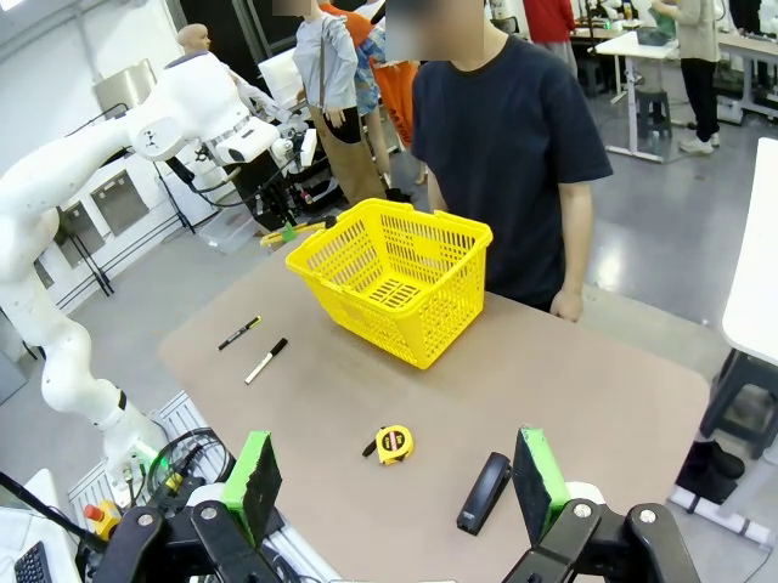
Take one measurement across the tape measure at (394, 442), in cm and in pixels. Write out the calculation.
Actual size ≈ 7.1 cm
Edges: (379, 462), (406, 427)
Apparent size = √((406 − 379)² + (462 − 427)²) = 44 px
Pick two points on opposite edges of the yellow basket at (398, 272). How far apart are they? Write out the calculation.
Actual size ≈ 35.8 cm
Edges: (331, 229), (479, 311)
Apparent size = √((479 − 331)² + (311 − 229)²) = 169 px
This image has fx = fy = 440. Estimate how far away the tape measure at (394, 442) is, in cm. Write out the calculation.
Distance from the camera = focal length × actual size / apparent size = 440 × 7.1 / 44 = 71.0 cm
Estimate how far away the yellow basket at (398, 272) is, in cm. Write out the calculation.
Distance from the camera = focal length × actual size / apparent size = 440 × 35.8 / 169 = 93.2 cm
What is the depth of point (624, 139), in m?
3.215
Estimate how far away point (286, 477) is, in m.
0.707
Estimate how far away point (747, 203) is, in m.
2.222
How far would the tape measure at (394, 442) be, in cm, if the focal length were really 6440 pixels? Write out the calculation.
Distance from the camera = focal length × actual size / apparent size = 6440 × 7.1 / 44 = 1039.2 cm
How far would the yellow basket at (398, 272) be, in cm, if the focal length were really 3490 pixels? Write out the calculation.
Distance from the camera = focal length × actual size / apparent size = 3490 × 35.8 / 169 = 739.3 cm
